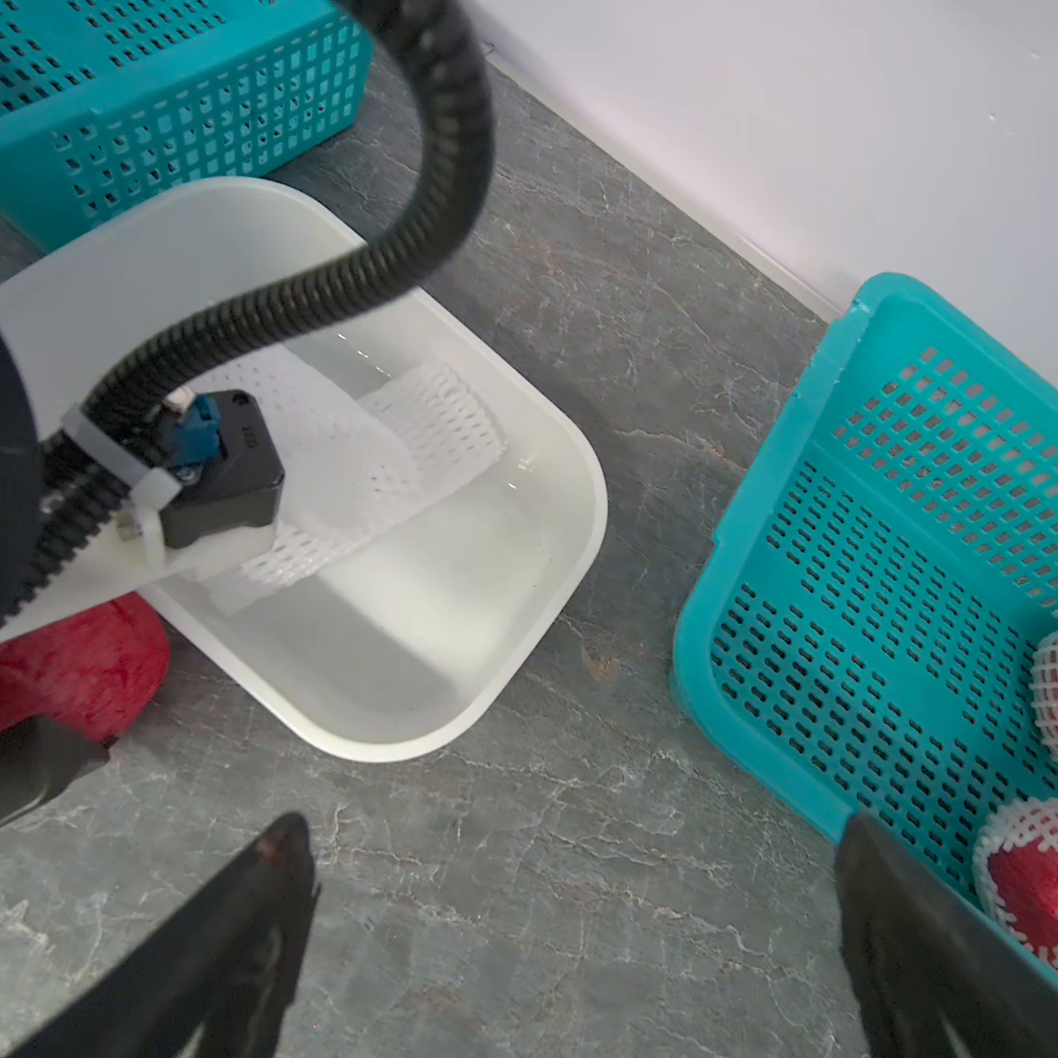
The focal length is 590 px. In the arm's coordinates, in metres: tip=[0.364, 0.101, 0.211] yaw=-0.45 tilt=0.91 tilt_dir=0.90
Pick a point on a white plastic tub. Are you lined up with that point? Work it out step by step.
White plastic tub: pixel (384, 648)
Spot straight below the gripper: (454, 815)
Gap right in the picture ≈ -0.039 m
Gap up in the picture ≈ 0.068 m
Picture right, in the arm's axes = (cos(yaw), sin(yaw)) = (cos(-0.45), sin(-0.45)) = (0.900, -0.435)
Picture up, in the arm's axes = (-sin(yaw), cos(yaw)) = (0.435, 0.900)
Move = gap right × picture right + gap up × picture up = -0.039 × (0.900, -0.435) + 0.068 × (0.435, 0.900) = (-0.006, 0.078) m
New position = tip + move = (0.364, 0.101) + (-0.006, 0.078) = (0.358, 0.179) m
Distance to move = √((-0.006)² + 0.078²) = 0.078 m
Lined up (within 0.02 m)? 0.078 ≥ 0.02, so no
